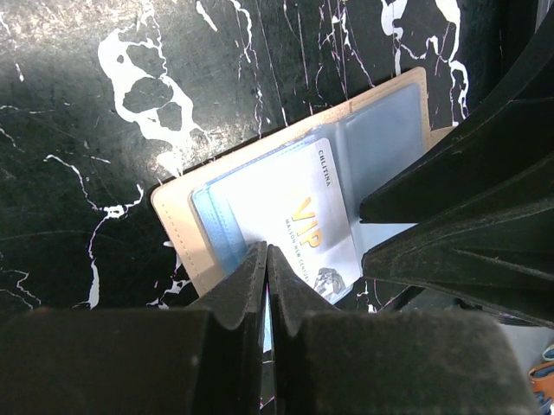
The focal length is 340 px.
**which is nearer, point column 368, row 289 or the card at column 304, row 226
Options: the card at column 304, row 226 | point column 368, row 289**
the card at column 304, row 226

**Between point column 212, row 115 and point column 299, row 264, which is at greater depth?
Options: point column 299, row 264 | point column 212, row 115**
point column 299, row 264

**Point column 551, row 269 — depth?
Options: 11.9 cm | 5.5 cm**
11.9 cm

**Point column 368, row 289 is how far from the card at column 304, row 226?
Options: 8.9 cm | 14.8 cm**
8.9 cm

**Tell me the distance between point column 489, row 287 and point column 212, row 115.
Options: 13.3 cm | 25.1 cm**
13.3 cm

**Can you tell how far point column 54, row 29 is from the camera?
Options: 81.5 cm | 20.1 cm | 40.5 cm | 10.0 cm**
10.0 cm

**camera to point column 489, row 287 distance pls
Options: 31.1 cm | 20.8 cm | 13.9 cm | 46.5 cm**
13.9 cm

